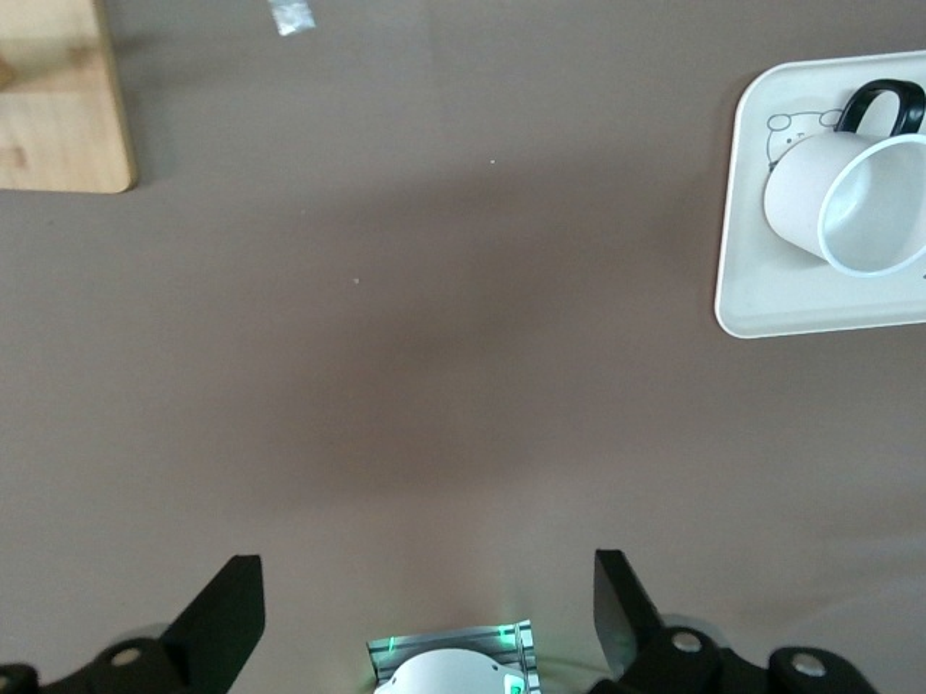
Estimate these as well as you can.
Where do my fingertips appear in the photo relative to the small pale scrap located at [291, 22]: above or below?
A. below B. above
A
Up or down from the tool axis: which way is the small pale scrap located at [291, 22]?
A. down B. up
B
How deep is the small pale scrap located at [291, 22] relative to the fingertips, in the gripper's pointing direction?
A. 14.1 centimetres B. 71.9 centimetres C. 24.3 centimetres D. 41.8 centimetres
C
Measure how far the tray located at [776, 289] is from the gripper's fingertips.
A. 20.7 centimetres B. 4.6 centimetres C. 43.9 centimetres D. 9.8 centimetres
C
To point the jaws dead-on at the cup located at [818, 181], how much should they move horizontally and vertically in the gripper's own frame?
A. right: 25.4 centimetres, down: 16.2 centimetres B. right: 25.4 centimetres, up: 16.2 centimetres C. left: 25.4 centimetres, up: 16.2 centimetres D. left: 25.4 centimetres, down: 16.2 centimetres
B
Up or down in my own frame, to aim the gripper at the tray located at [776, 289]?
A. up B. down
A
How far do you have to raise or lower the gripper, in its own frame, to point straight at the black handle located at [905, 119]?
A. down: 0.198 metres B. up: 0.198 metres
B
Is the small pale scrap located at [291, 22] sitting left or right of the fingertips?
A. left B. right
A
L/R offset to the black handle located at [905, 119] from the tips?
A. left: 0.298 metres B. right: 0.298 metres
B
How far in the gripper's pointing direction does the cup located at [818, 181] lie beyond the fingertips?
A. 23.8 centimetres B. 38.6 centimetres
A
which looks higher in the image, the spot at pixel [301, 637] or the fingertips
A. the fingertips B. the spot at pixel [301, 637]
A
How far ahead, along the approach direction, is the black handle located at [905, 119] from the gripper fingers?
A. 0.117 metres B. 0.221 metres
B
